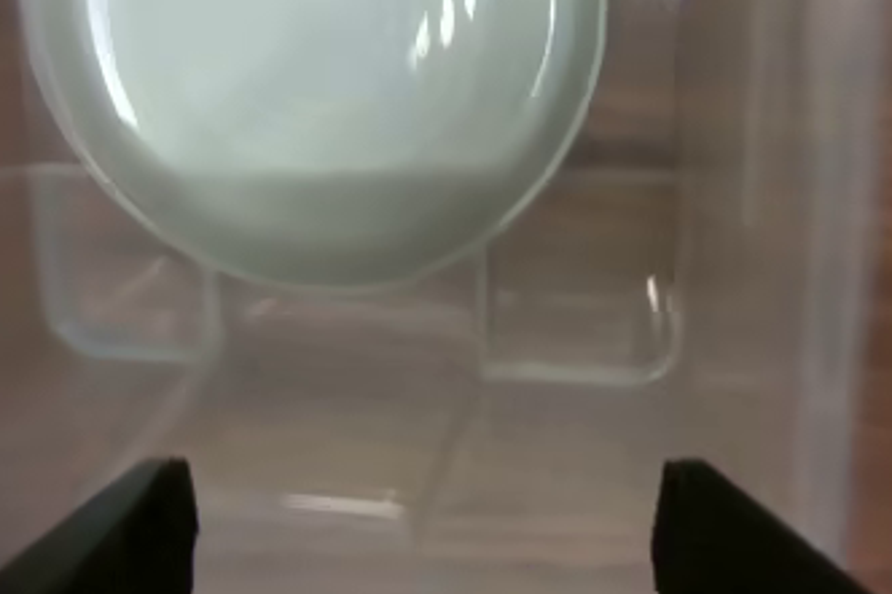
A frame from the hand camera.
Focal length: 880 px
1. Would the plate at (310, 6) get closer to the centre if the camera's view shifted right?
No
2. What sign is the plate at (310, 6)'s horizontal offset from centre if rightward counts as positive, positive or negative?
Negative
